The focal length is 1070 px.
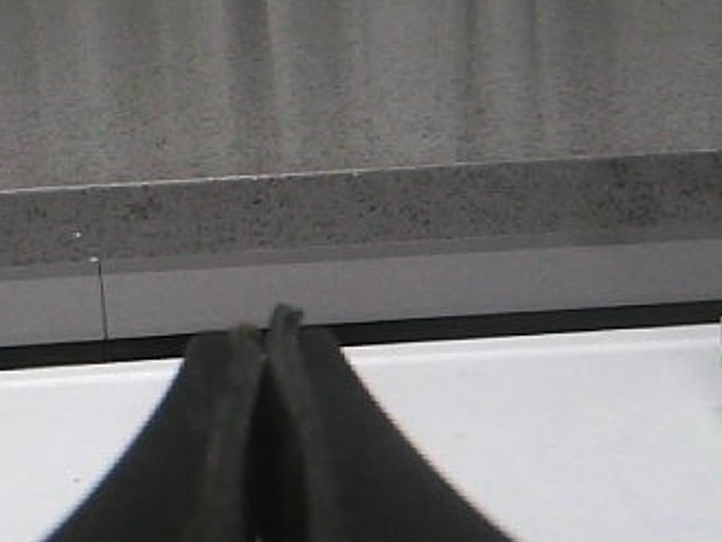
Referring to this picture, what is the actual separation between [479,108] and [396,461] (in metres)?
0.53

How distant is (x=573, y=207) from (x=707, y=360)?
96mm

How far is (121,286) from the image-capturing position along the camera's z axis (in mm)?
541

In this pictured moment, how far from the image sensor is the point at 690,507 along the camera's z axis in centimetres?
44.3

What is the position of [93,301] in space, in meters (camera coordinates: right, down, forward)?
(-0.136, 0.016, 0.544)

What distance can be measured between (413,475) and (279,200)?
434 millimetres

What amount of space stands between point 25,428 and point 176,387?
416mm

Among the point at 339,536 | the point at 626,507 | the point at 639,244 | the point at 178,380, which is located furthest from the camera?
the point at 639,244

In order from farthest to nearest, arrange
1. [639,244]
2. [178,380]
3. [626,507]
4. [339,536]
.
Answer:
[639,244] > [626,507] > [178,380] > [339,536]

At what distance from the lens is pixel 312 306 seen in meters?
0.56

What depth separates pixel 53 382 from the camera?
1.741ft

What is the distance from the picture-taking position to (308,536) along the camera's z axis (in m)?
0.08

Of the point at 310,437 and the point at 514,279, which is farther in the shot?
the point at 514,279

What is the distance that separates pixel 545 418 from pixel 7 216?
266 mm

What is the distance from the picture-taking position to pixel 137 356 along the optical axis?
1.842 ft

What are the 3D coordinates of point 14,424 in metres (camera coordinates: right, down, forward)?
(-0.161, 0.071, 0.499)

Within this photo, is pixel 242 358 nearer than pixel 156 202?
Yes

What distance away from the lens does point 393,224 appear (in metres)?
0.53

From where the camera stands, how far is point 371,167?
0.52 metres

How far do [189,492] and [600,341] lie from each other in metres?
0.49

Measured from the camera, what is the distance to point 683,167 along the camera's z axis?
1.752 feet

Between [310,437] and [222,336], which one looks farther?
[222,336]

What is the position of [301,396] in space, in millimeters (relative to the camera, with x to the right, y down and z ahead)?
(-6, 12, 104)
